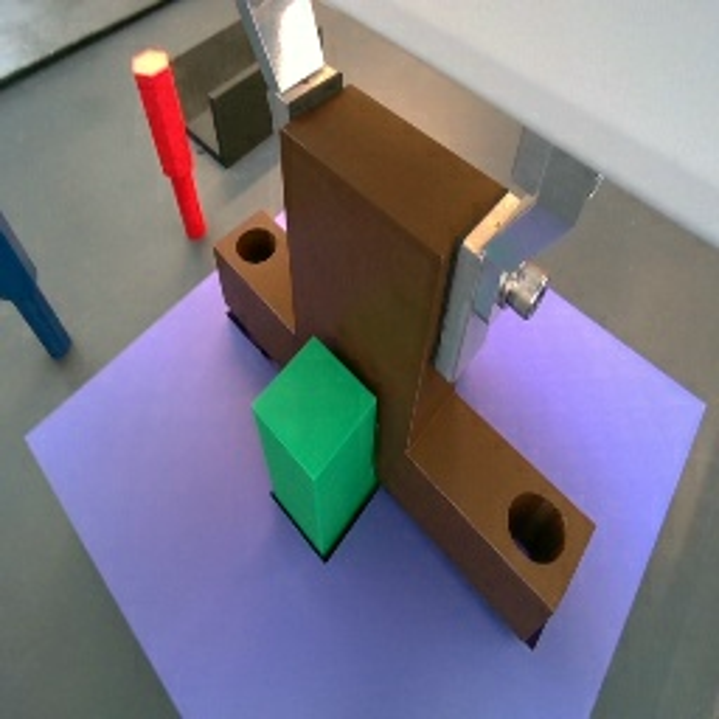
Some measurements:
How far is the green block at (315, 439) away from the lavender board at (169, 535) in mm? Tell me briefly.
Going straight from the green block at (315, 439) to the lavender board at (169, 535) covers 83 millimetres.
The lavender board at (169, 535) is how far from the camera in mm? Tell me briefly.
Seen from the camera, the lavender board at (169, 535) lies at a depth of 182 millimetres.
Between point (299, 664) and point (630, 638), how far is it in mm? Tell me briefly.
The estimated distance from point (299, 664) to point (630, 638) is 167 millimetres.
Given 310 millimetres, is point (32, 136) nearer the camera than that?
no
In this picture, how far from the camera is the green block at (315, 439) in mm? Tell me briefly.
The green block at (315, 439) sits 142 millimetres from the camera.
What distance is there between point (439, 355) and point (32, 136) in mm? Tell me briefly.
Point (439, 355) and point (32, 136) are 432 millimetres apart.
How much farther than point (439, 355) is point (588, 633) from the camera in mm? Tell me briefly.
In this image, point (588, 633) is behind point (439, 355) by roughly 27 millimetres.
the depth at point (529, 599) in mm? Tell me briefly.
Point (529, 599) is at a depth of 150 millimetres.
